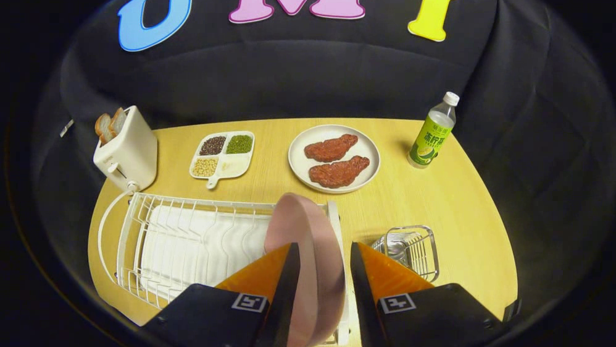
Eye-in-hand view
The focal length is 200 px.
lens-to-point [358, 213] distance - 35.1 cm
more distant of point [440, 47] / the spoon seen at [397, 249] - point [440, 47]
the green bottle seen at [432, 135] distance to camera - 33.5 cm
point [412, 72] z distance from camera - 50.4 cm
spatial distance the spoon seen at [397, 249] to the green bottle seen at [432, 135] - 25.6 cm
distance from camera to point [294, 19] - 35.2 cm
